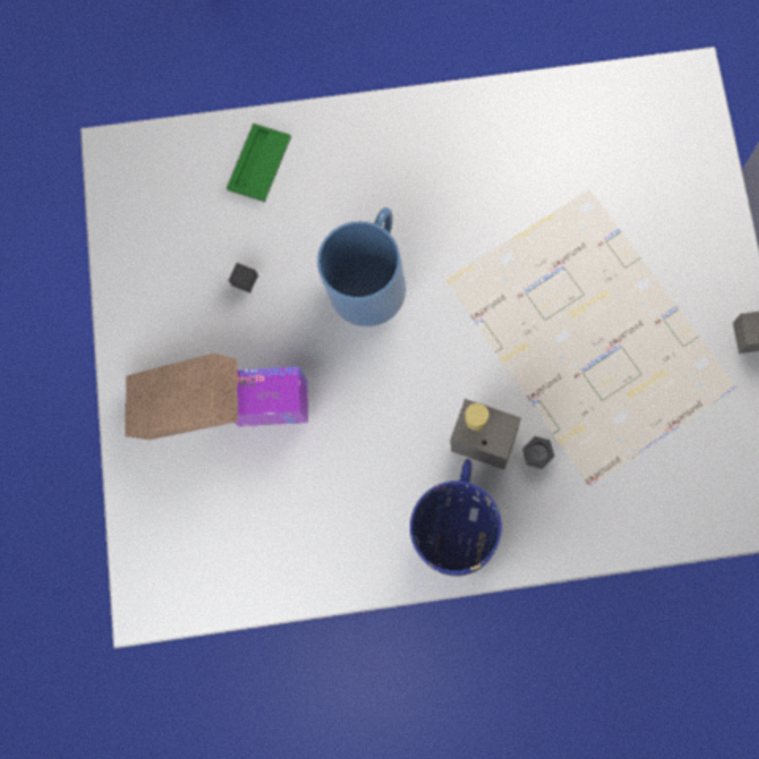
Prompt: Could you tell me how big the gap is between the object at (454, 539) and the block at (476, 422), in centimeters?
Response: 1.0

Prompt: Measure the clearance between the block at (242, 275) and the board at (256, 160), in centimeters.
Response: 8.8

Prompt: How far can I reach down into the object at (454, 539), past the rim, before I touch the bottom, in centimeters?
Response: 9.9

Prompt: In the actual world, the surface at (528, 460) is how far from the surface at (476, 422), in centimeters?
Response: 11.1

